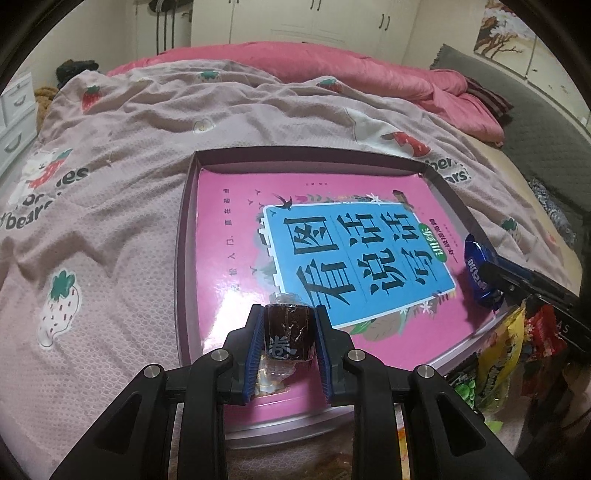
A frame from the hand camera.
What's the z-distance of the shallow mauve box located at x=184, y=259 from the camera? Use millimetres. 131 mm.
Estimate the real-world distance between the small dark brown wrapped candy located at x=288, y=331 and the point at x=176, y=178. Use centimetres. 18.3 cm.
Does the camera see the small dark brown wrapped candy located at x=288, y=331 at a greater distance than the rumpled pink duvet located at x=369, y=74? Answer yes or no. No.
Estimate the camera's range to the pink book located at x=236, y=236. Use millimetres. 172 mm.
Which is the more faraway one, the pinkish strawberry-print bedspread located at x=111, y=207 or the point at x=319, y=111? The point at x=319, y=111.
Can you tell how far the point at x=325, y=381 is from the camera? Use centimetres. 7.0 cm.
